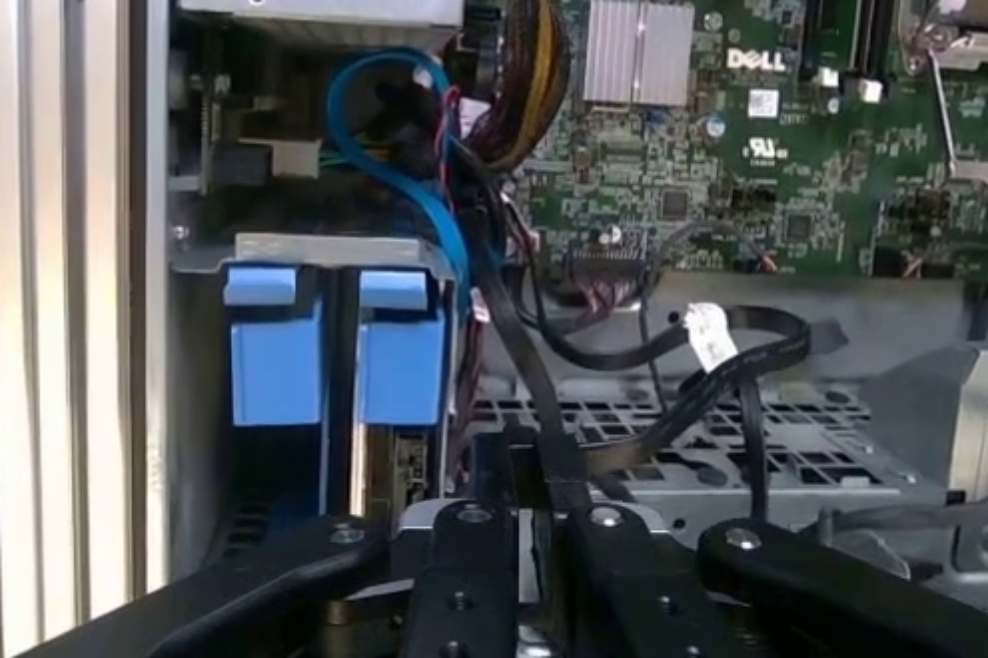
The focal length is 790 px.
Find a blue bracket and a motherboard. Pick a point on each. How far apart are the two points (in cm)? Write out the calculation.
Blue bracket: at (400, 345), depth ≈ 19.5 cm
Motherboard: at (811, 126), depth ≈ 33.9 cm
Gap across the image ≈ 18.2 cm
Depth gap = 33.9 - 19.5 = 14.4 cm
Total distance = sqrt(gap across the image^2 + depth gap^2) = sqrt(18.2^2 + 14.4^2) = 23.2 cm
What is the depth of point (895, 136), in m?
0.34
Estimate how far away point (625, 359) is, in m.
0.35
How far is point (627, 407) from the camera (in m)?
0.34
